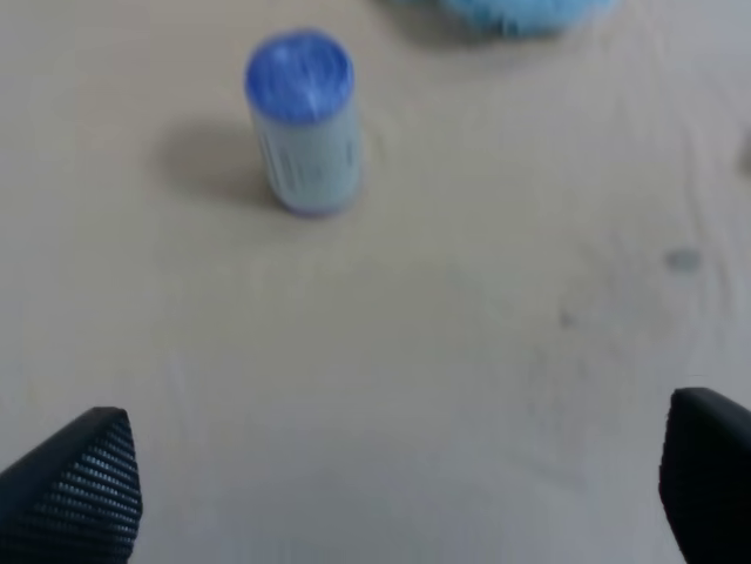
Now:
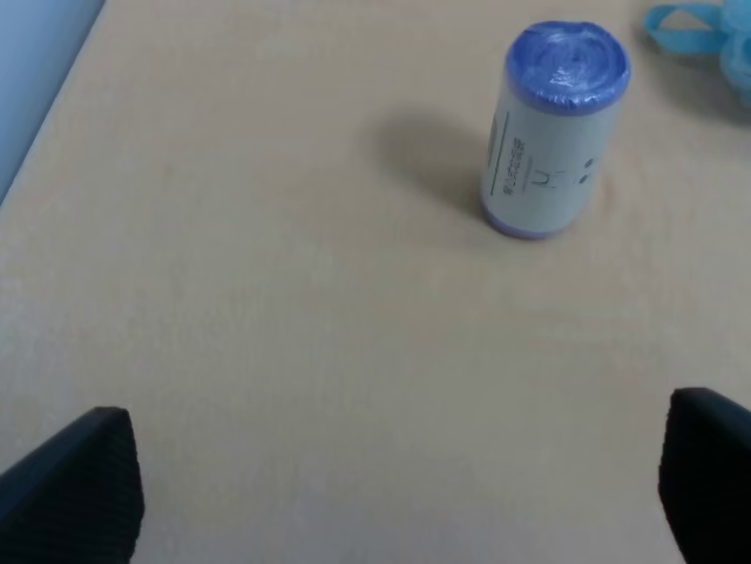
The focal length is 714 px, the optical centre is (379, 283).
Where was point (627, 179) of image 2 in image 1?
[390, 129]
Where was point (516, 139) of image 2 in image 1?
[280, 152]
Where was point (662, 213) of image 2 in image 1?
[426, 152]
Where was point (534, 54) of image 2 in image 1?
[267, 81]
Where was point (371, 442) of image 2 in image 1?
[250, 441]
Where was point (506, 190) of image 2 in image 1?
[290, 188]
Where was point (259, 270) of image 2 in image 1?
[98, 328]
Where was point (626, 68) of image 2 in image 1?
[348, 65]
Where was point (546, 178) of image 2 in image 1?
[317, 173]
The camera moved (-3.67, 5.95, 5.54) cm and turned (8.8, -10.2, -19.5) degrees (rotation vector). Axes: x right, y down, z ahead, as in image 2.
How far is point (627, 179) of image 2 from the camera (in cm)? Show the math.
Same point in image 1: (390, 129)
Lens distortion: small
Corrected for the turn = (390, 129) rotated by (-8.8, 10.2, 19.5) degrees = (548, 271)
Parallax in y = 271 − 179 = 92 px
Pixels from centre = 271 − 283 = -12 px
Depth = (focal length × move down − pixels from centre × move ahead) / parallax = (714 × 5.95 − (-12) × 5.54) / 92 = (4248.3 − (-66.48)) / 92 = 4314.78 / 92 = 46.9 cm
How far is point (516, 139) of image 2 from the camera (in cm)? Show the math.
Same point in image 1: (280, 152)
Lens distortion: small
Corrected for the turn = (280, 152) rotated by (-8.8, 10.2, 19.5) degrees = (436, 258)
Parallax in y = 258 − 139 = 119 px
Pixels from centre = 258 − 283 = -25 px
Depth = (focal length × move down − pixels from centre × move ahead) / parallax = (714 × 5.95 − (-25) × 5.54) / 119 = (4248.3 − (-138.5)) / 119 = 4386.8 / 119 = 36.9 cm
